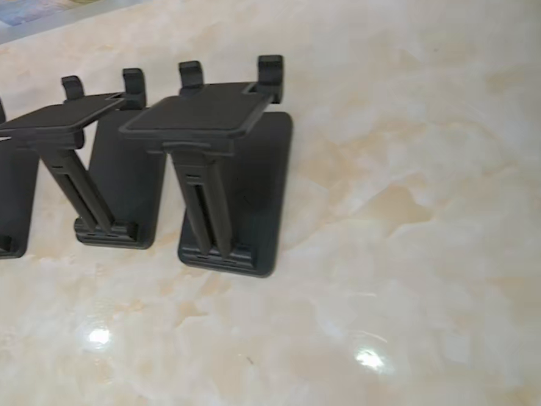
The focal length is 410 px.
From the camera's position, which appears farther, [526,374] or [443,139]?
[443,139]

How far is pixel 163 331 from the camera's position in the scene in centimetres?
28.5

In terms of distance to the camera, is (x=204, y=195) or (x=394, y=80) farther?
(x=394, y=80)

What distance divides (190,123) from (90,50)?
249 millimetres

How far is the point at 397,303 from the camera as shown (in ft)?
0.897

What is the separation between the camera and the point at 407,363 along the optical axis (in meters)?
0.262

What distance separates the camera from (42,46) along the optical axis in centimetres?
40.1

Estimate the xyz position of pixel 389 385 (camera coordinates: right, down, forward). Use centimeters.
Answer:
(6.4, 9.8, 25.9)

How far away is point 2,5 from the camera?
0.419 metres

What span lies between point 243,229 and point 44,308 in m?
0.180

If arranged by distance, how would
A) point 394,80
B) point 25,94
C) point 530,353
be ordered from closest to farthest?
point 530,353, point 394,80, point 25,94

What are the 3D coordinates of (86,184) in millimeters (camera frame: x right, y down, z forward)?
(-122, -12, 252)

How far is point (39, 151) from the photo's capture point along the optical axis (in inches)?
8.99

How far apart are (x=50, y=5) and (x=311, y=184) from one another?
36.3cm

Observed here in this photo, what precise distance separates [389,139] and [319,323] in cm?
12.5

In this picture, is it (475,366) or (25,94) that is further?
(25,94)

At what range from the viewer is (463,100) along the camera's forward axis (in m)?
0.310

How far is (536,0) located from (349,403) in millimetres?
268

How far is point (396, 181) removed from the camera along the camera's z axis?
0.298m

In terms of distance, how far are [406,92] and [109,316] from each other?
26.1 centimetres

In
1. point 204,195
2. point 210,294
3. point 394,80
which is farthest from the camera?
point 394,80

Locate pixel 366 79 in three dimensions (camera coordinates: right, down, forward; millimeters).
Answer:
(63, -82, 326)

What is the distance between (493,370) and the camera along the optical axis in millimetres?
257
